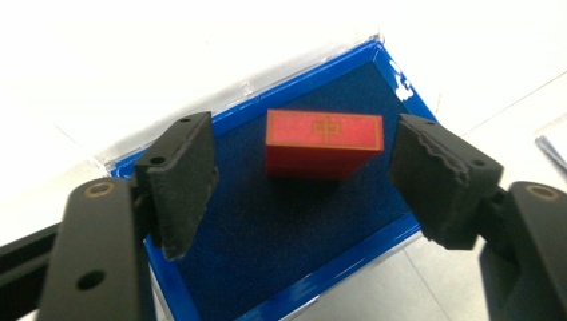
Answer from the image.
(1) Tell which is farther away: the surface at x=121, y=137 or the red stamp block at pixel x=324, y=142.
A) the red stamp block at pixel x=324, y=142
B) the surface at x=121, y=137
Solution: B
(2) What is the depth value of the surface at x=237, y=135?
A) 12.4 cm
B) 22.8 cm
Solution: A
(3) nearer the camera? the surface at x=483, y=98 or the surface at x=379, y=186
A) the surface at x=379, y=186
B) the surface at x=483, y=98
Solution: A
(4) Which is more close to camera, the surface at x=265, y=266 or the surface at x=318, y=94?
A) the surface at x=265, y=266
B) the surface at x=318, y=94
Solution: A
